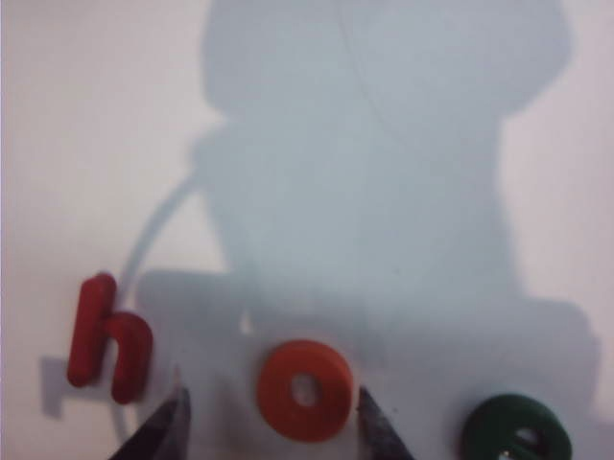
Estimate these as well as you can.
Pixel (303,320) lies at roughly 11cm from the camera.
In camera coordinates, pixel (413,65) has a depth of 10cm.
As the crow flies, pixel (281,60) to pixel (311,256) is 5cm.
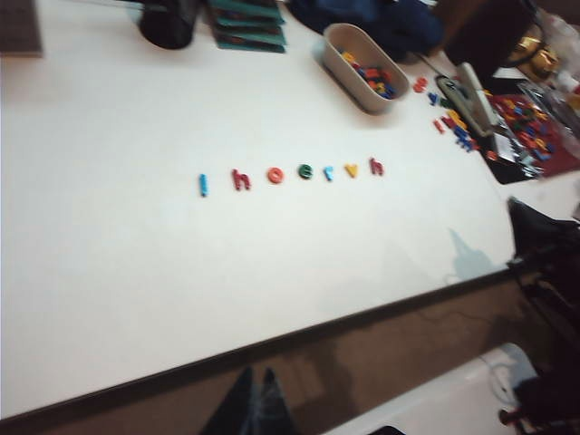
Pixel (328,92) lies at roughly 74cm from the camera.
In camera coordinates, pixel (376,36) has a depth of 81cm.
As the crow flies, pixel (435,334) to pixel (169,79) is 129cm.
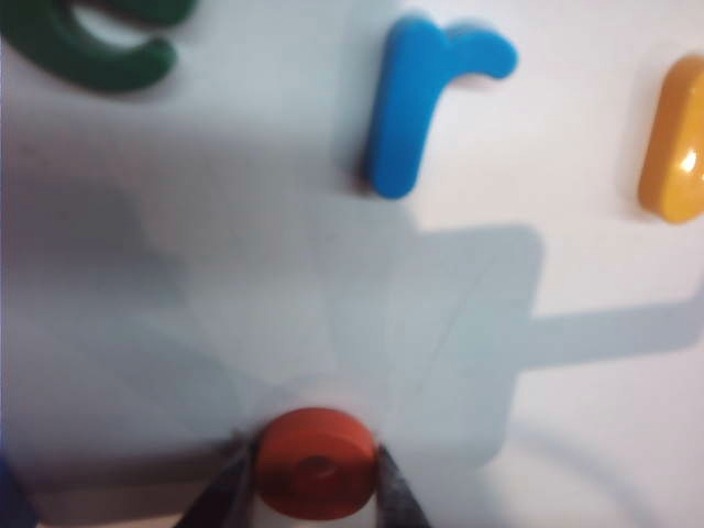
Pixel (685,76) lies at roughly 7cm from the camera.
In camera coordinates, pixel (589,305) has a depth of 9cm.
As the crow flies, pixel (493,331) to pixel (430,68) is 5cm.
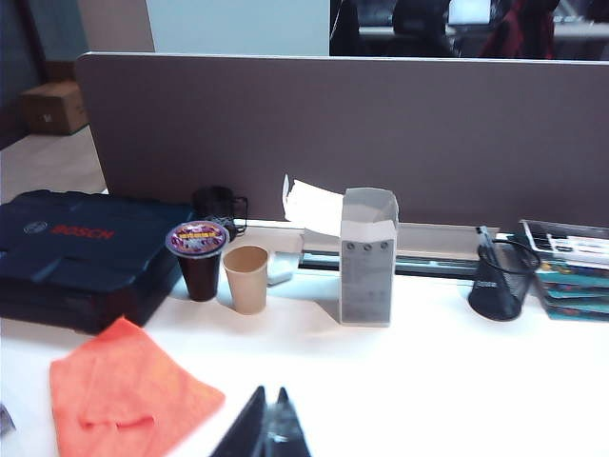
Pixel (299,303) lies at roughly 72cm from the camera.
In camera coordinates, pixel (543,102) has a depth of 70cm.
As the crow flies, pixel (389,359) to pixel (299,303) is 18cm.
